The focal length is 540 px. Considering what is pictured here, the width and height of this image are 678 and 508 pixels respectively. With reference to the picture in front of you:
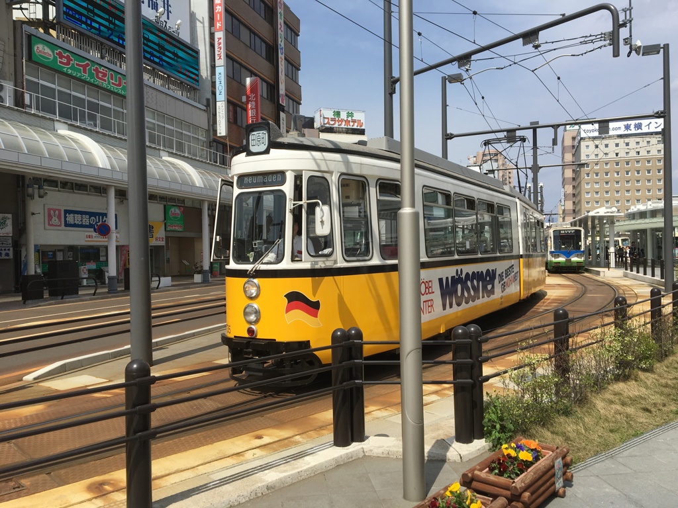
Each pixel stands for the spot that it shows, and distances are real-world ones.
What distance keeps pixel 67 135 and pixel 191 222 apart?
14.8 metres

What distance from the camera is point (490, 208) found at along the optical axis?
1178 centimetres

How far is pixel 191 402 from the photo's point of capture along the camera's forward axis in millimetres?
7262

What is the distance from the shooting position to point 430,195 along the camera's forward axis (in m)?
8.92

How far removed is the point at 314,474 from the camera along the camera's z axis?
4.44 meters

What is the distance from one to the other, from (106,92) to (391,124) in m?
25.7

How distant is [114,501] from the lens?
4.07 meters

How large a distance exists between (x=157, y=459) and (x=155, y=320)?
425 inches

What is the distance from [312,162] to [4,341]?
15.2 feet

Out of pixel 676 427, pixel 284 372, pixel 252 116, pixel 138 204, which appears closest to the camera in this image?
pixel 676 427

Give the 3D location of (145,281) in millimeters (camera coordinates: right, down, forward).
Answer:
(-3010, 427, 8445)

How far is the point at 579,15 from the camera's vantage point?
10602mm

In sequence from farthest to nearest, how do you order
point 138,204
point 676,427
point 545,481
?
point 138,204
point 676,427
point 545,481

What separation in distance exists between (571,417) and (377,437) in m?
2.19

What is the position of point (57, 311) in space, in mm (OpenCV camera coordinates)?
(-9496, 1935, 18359)

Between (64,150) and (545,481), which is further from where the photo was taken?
(64,150)

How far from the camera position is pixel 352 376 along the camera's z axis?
499cm

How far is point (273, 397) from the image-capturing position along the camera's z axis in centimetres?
700

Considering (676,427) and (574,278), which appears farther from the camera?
(574,278)

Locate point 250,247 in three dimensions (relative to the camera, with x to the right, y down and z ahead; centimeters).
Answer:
(-115, -9, 708)

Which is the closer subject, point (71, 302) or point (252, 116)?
point (71, 302)

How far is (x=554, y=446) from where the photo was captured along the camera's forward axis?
4.49 m

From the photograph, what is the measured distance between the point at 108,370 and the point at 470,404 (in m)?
6.61
